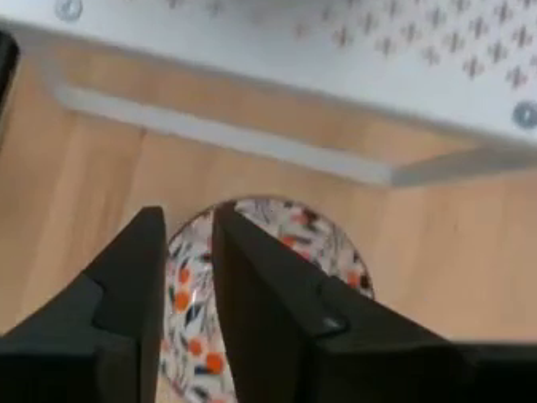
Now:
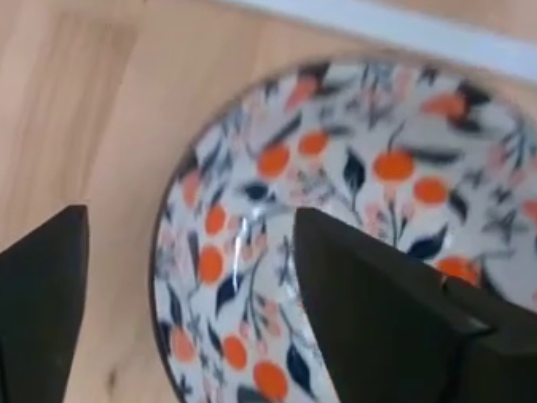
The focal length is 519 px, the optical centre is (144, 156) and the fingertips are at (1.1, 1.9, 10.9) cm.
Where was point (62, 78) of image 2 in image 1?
[95, 192]
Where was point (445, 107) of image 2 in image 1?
[299, 219]
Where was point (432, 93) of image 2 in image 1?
[291, 213]
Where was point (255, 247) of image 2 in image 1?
[207, 289]
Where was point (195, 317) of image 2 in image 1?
[172, 330]
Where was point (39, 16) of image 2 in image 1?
[79, 151]
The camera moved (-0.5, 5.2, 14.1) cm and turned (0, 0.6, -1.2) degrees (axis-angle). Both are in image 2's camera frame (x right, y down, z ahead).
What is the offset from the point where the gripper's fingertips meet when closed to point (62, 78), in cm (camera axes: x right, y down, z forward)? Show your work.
Match in image 1: (95, 192)
Lens distortion: small
With the camera's turn undone = (95, 192) rotated by (0, -0.6, 1.2) degrees = (89, 191)
Parallax in y = 191 − 78 = 113 px
Pixels from centre = 191 − 156 = 35 px
Depth = (focal length × move down − pixels from centre × move ahead) ÷ parallax = (519 × 5.2 − 35 × 14.1) ÷ 113 = (2698.8 − 493.5) ÷ 113 = 2205.3 ÷ 113 = 19.5 cm
Right of the camera = (x − centre x) × depth ÷ focal length = (62 − 144) × 19.5 ÷ 519 = -3.1 cm
Down from the camera = (y − centre y) × depth ÷ focal length = (78 − 156) × 19.5 ÷ 519 = -2.9 cm
Offset = (right, down, depth) − fingertips = (-3.1, -2.9, 19.5) − (1.1, 1.9, 10.9) = (-4.2, -4.8, 8.6) cm
Would closing now pinch that exact spot? no
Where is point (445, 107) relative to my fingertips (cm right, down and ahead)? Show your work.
Match in image 1: (299, 219)
Lens distortion: small
With the camera's turn undone = (299, 219) rotated by (0, -0.6, 1.2) degrees = (292, 222)
Parallax in x = 292 − 445 = -153 px
Pixels from centre = 292 − 144 = 148 px
Depth = (focal length × move right − pixels from centre × move ahead) ÷ parallax = (519 × (-0.5) − 148 × 14.1) ÷ (-153) = (-259.5 − 2086.8) ÷ (-153) = -2346.3 ÷ (-153) = 15.3 cm
Right of the camera = (x − centre x) × depth ÷ focal length = (445 − 144) × 15.3 ÷ 519 = 8.9 cm
Down from the camera = (y − centre y) × depth ÷ focal length = (107 − 156) × 15.3 ÷ 519 = -1.4 cm
Offset = (right, down, depth) − fingertips = (8.9, -1.4, 15.3) − (1.1, 1.9, 10.9) = (7.8, -3.3, 4.4) cm
Would closing now pinch that exact spot? no
